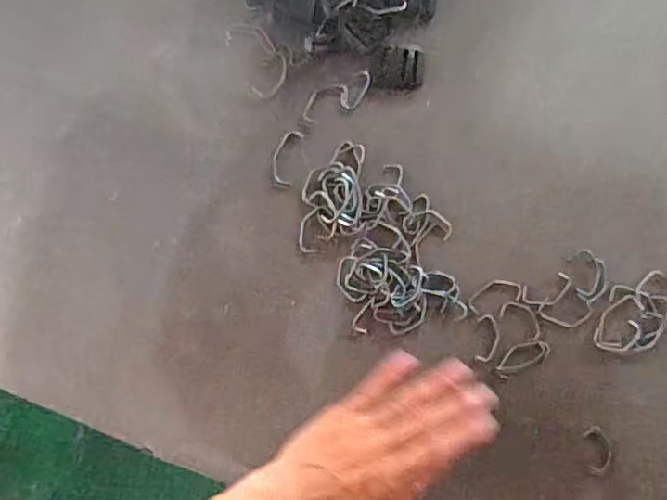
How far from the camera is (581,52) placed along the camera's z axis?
14.99 inches

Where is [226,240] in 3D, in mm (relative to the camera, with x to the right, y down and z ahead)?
(-75, -7, 425)

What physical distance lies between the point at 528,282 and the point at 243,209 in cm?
20.7

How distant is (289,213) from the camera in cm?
41.5

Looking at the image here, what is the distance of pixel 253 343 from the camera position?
0.425 metres

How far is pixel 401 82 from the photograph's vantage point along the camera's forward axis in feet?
1.312

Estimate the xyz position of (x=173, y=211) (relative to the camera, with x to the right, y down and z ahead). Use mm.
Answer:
(-113, -27, 427)

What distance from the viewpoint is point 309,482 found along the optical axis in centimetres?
36.7

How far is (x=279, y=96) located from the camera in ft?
1.346

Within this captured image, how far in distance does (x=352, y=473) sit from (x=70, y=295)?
23.5 cm

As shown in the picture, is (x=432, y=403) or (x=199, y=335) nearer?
(x=432, y=403)

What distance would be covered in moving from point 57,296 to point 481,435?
0.310 meters

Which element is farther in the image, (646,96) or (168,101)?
(168,101)

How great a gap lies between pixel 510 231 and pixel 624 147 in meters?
0.096

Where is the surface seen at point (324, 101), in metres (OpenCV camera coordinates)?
(-0.006, -0.103, 0.407)

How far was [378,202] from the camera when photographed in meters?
0.405

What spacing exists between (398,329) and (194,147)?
193 millimetres

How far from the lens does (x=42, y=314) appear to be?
43.8cm

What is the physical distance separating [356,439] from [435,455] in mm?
52

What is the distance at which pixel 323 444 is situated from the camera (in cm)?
38.3
